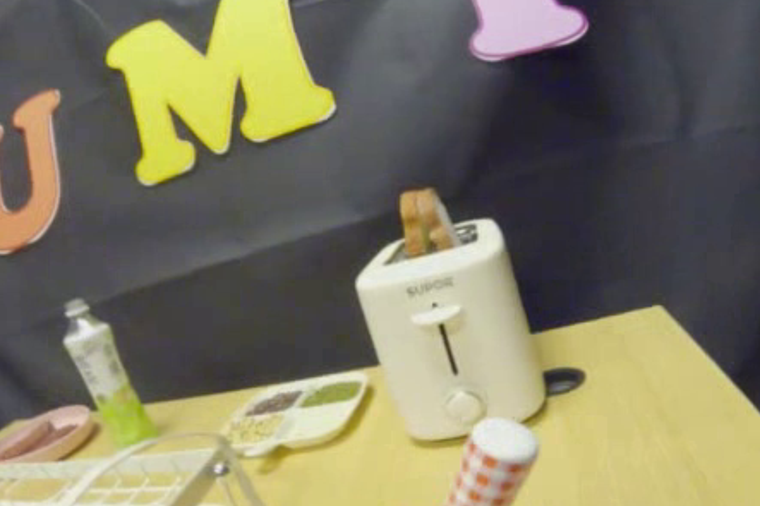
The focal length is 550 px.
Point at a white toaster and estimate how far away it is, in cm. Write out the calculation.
Position in the image: (443, 307)
Endpoints: (377, 354), (521, 311)
Apparent size = sqrt((521 - 377)**2 + (354 - 311)**2) = 150 px
True size ~ 11.8 cm
Distance from the camera = focal length * true size / apparent size = 550 * 11.8 / 150 = 43.3 cm
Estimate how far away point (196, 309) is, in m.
0.766
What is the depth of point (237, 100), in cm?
68.7
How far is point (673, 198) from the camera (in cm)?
67.2
